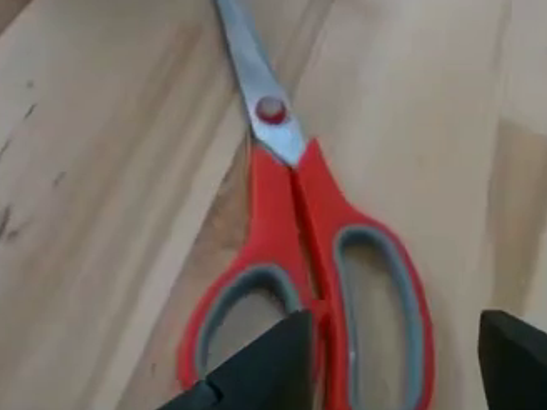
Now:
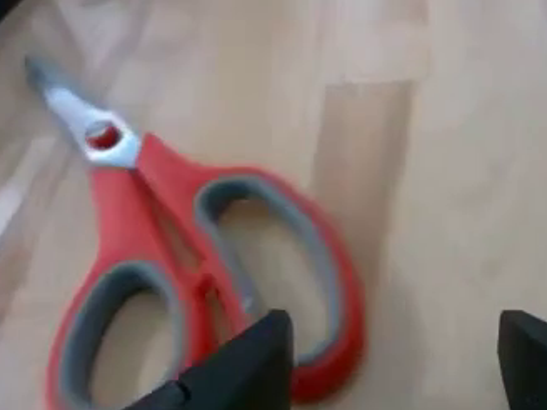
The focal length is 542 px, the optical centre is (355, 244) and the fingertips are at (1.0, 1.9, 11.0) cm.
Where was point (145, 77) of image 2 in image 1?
[349, 37]
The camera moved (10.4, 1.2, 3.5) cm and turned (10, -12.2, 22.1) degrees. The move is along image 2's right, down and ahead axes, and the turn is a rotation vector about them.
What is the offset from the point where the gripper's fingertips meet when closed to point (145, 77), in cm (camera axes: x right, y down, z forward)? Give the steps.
In image 1: (349, 37)
Lens distortion: small
With the camera's turn undone = (349, 37) rotated by (-10, 12.2, -22.1) degrees = (403, 132)
Parallax in x = 403 − 145 = 258 px
Pixels from centre = 403 − 355 = 48 px
Depth = (focal length × move right − pixels from centre × move ahead) ÷ parallax = (542 × 10.4 − 48 × 3.5) ÷ 258 = (5636.8 − 168) ÷ 258 = 5468.8 ÷ 258 = 21.2 cm
Right of the camera = (x − centre x) × depth ÷ focal length = (145 − 355) × 21.2 ÷ 542 = -8.2 cm
Down from the camera = (y − centre y) × depth ÷ focal length = (77 − 244) × 21.2 ÷ 542 = -6.5 cm
Offset = (right, down, depth) − fingertips = (-8.2, -6.5, 21.2) − (1.0, 1.9, 11.0) = (-9.2, -8.4, 10.2) cm
Between the fingers? no
